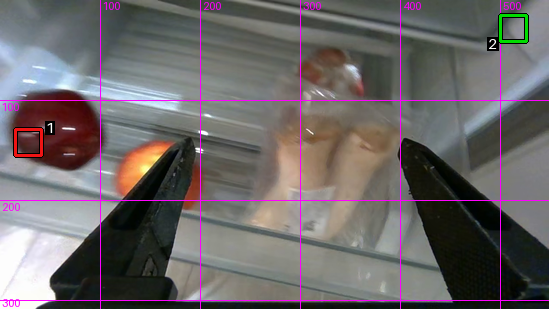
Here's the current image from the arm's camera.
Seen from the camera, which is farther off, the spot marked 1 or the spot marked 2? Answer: The spot marked 1.
